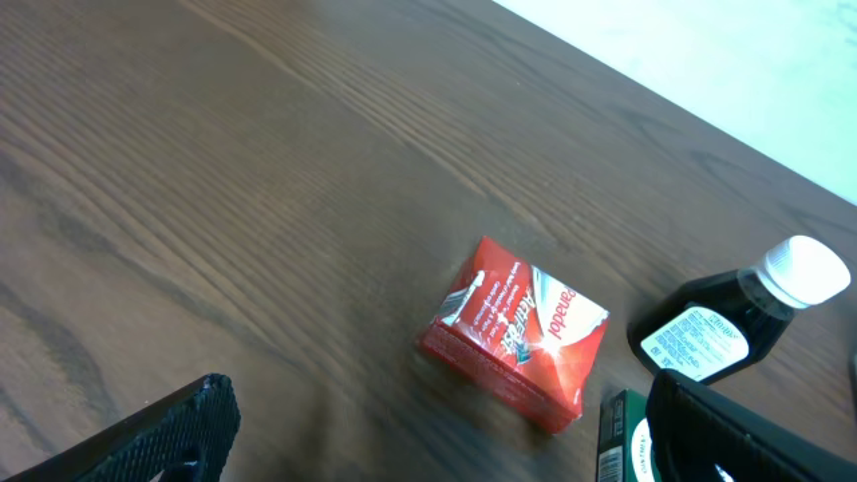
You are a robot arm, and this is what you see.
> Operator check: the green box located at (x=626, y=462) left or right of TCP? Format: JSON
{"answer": "right"}
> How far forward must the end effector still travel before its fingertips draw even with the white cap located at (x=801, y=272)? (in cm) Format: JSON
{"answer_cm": 9.9}
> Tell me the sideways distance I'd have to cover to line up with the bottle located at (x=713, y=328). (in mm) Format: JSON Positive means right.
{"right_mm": 151}
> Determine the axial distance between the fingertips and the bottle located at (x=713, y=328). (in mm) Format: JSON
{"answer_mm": 115}
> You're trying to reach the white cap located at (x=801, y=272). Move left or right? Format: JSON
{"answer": "right"}
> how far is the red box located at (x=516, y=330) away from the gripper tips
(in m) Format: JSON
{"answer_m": 0.132}
